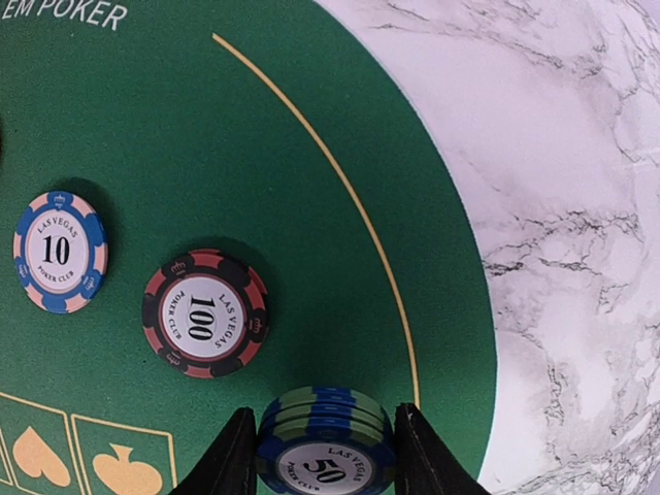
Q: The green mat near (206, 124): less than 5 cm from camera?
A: nope
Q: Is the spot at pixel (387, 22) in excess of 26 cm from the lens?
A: nope
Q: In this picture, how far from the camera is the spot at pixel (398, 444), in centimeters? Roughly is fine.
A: The spot at pixel (398, 444) sits about 9 cm away.
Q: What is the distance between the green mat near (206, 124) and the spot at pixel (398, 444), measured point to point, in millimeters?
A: ~113 mm
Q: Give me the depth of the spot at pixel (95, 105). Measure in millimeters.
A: Approximately 101 mm.
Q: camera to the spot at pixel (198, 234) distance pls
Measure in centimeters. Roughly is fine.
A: About 11 cm from the camera.
